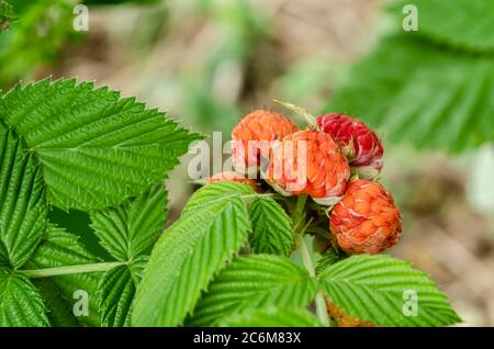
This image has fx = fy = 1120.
Question: Distance of the raspberry at column 309, row 167 from the lens?
A: 39.2 centimetres
B: 16.9 centimetres
C: 59.6 centimetres
D: 25.7 centimetres
Answer: D

Question: The stem at column 307, row 257 is how far from the camera?
A: 25.7 centimetres
B: 154.4 centimetres
C: 84.9 centimetres
D: 46.7 centimetres
Answer: A

Question: Estimate depth: the cluster of raspberries at column 323, row 178.
A: 6.0 centimetres
B: 25.8 centimetres
C: 12.5 centimetres
D: 53.3 centimetres
Answer: B

Question: What's the depth to pixel column 87, row 274?
A: 52.6 centimetres
B: 28.3 centimetres
Answer: B

